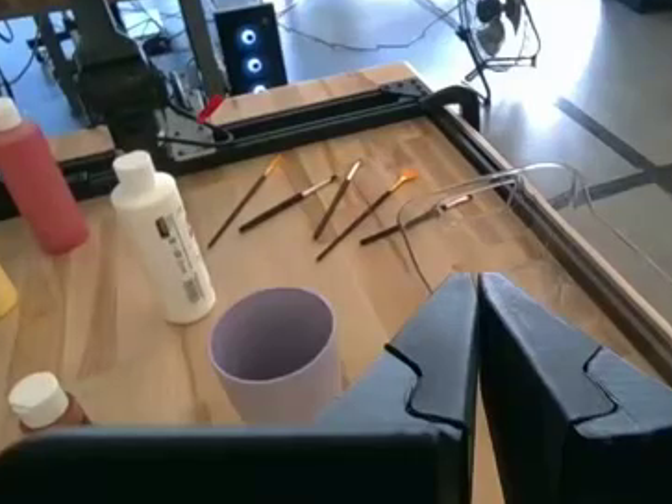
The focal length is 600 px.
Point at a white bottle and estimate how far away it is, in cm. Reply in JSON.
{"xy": [147, 199], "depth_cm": 46.3}
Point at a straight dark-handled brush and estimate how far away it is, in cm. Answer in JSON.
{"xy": [295, 199], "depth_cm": 68.1}
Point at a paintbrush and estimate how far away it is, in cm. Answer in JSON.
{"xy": [410, 175], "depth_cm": 71.2}
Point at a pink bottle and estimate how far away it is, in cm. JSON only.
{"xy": [15, 141], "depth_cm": 55.1}
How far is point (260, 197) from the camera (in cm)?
69.2
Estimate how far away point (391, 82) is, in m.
0.871
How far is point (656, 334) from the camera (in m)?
0.497
